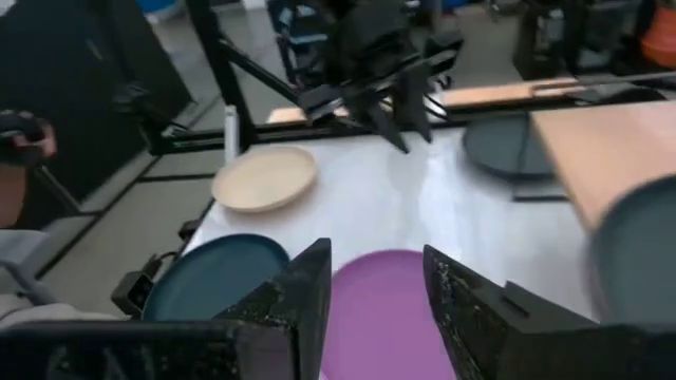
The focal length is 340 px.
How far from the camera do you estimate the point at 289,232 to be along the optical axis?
539mm

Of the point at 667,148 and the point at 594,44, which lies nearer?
the point at 667,148

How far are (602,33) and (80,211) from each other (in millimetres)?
3789

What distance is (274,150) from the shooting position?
2.376 ft

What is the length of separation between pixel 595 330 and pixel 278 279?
5.6 centimetres

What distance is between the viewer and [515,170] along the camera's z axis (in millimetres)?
530

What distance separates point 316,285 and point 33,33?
9.061 feet

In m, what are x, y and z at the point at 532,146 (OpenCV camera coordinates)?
(0.331, -0.078, 0.579)

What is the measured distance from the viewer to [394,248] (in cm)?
47.4

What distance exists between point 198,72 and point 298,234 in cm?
396.1

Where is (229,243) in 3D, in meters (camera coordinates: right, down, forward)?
(-0.162, 0.077, 0.504)

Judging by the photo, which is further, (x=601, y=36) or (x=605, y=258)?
(x=601, y=36)

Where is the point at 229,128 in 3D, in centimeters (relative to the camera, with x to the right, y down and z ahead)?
(-23.4, -13.6, 72.8)

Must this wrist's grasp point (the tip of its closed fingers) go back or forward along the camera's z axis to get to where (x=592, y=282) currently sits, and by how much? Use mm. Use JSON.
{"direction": "forward", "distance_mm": 102}

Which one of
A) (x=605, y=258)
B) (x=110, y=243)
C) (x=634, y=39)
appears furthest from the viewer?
(x=634, y=39)

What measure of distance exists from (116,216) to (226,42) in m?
1.84

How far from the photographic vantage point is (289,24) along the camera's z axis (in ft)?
8.10

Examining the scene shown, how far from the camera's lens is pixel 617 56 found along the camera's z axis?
98.65 inches

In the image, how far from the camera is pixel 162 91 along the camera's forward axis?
9.703 feet

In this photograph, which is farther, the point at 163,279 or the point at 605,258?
the point at 163,279

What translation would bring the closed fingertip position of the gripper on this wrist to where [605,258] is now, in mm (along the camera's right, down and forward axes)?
(164, 25, 111)

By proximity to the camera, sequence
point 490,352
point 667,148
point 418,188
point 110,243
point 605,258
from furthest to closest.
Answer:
1. point 110,243
2. point 418,188
3. point 667,148
4. point 605,258
5. point 490,352

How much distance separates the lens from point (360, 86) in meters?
0.35

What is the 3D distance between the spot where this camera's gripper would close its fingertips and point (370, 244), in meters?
0.39

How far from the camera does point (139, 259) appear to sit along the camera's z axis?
169.5 cm

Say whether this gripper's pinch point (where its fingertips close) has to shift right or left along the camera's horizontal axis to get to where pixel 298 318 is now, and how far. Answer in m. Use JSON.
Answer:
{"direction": "left", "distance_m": 0.018}

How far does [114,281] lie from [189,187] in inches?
28.90
